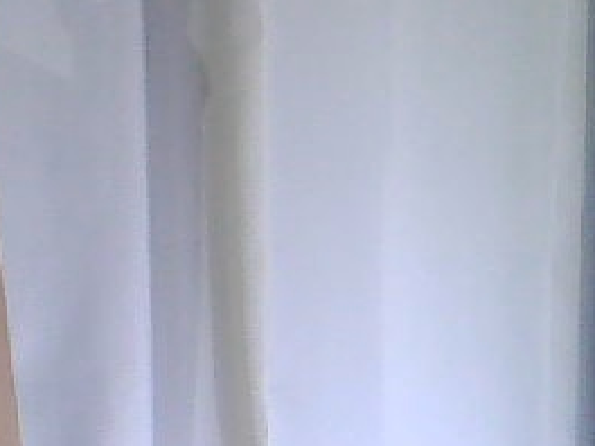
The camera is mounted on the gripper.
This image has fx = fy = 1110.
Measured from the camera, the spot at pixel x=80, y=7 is 773 mm away.
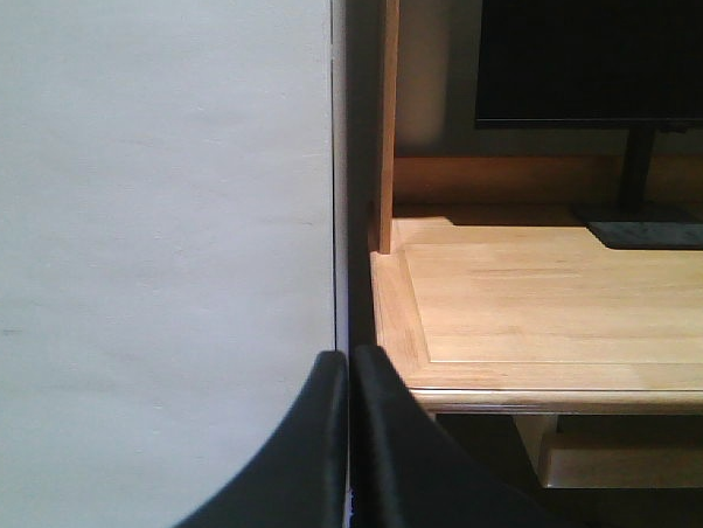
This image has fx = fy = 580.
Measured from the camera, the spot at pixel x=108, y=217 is 743 mm away.
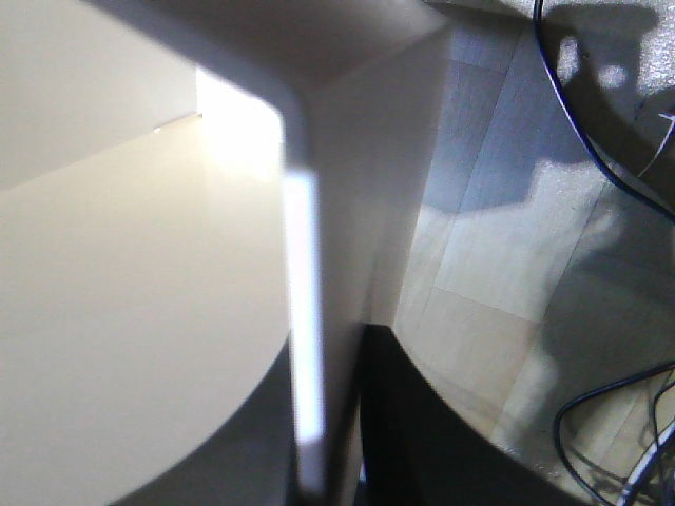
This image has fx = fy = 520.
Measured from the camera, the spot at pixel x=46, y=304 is 279 mm away.
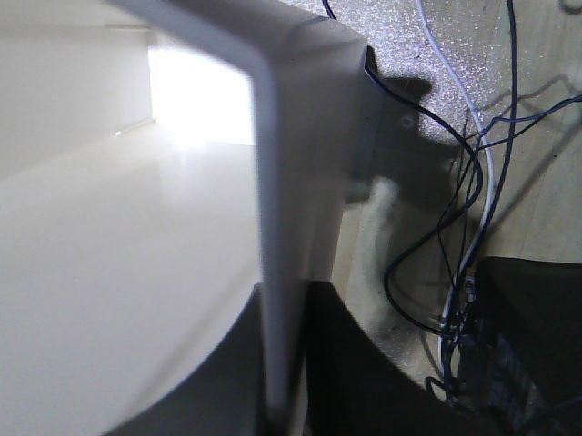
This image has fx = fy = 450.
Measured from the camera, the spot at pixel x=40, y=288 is 282 mm away.
